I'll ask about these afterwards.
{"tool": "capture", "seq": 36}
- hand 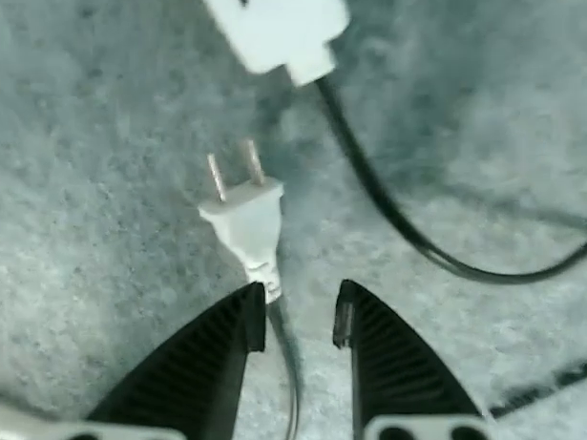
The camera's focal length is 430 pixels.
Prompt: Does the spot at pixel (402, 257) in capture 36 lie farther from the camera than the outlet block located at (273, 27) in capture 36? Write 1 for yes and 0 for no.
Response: 1

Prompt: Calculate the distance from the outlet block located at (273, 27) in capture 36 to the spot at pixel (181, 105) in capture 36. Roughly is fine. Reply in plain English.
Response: Estimated: 4 cm.

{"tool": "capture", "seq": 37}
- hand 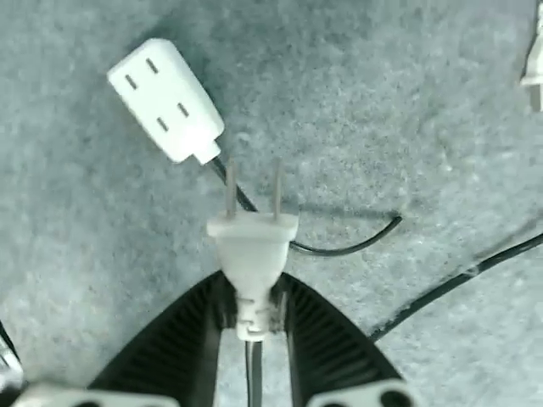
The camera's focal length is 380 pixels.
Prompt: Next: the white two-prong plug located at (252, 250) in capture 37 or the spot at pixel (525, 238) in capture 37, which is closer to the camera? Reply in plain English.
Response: That would be the white two-prong plug located at (252, 250) in capture 37.

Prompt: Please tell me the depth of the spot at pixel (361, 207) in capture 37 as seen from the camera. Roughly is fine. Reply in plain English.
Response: Estimated at 21 cm.

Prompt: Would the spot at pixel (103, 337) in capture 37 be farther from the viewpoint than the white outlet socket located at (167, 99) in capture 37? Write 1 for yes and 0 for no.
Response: 1

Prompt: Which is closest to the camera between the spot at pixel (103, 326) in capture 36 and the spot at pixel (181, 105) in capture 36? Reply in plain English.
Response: The closer one is the spot at pixel (181, 105) in capture 36.

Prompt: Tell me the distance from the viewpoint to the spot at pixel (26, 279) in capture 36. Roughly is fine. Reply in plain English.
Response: Looks like 14 cm.

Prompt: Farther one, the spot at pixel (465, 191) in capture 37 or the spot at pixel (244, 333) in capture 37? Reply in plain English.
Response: That's the spot at pixel (465, 191) in capture 37.

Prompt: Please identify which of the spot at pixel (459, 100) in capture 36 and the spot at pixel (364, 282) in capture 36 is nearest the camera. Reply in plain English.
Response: The spot at pixel (459, 100) in capture 36 is nearer.

